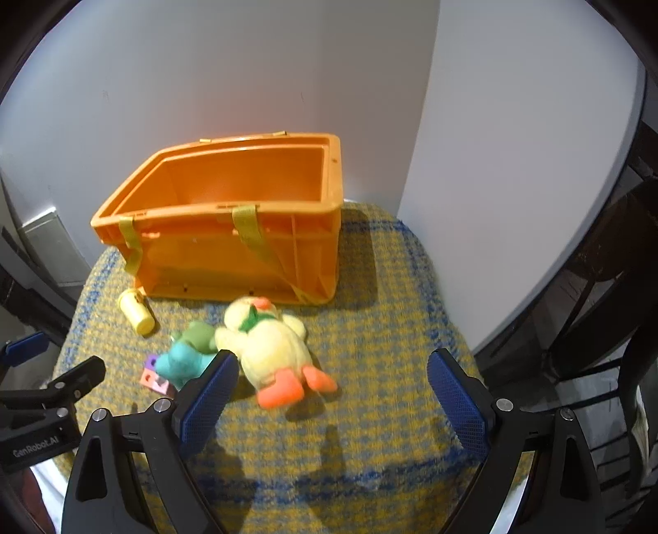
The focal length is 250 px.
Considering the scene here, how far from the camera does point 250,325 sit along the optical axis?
22.5 centimetres

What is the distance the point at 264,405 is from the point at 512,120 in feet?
1.20

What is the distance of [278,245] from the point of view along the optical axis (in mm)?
234

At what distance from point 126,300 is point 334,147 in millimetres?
345

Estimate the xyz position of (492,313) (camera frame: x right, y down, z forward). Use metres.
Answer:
(0.173, 0.041, 0.229)

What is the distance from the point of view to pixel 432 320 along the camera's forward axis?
0.936 ft

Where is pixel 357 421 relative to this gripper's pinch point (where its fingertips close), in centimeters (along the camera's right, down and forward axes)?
(2.4, 10.5, 8.3)

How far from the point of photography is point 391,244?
0.38 metres

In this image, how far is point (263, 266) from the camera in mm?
271

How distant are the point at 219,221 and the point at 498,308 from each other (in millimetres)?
287

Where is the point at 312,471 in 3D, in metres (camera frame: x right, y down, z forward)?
(-0.017, 0.178, 0.177)

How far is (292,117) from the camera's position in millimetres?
371

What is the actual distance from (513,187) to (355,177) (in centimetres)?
31.7

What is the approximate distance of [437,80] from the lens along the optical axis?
0.30 meters

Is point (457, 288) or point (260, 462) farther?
point (457, 288)

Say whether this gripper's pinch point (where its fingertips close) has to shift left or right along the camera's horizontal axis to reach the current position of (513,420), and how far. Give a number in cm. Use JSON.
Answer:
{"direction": "right", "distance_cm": 5.6}

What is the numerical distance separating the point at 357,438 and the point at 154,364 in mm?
236

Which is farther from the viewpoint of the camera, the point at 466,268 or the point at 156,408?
the point at 466,268

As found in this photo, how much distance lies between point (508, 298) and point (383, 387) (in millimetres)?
157

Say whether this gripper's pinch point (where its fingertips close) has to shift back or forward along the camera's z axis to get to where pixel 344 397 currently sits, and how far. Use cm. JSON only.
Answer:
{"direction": "forward", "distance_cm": 10.0}

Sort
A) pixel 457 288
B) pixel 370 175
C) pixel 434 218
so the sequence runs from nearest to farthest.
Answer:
pixel 457 288
pixel 434 218
pixel 370 175

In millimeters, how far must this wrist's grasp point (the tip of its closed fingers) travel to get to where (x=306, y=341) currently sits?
148

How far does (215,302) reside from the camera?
0.29 metres

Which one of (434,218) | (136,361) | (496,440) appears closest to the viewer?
(496,440)

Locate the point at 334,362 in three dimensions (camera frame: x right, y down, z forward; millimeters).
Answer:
(4, 91, 254)

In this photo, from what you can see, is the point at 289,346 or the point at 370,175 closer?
the point at 289,346

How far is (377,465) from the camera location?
0.594 ft
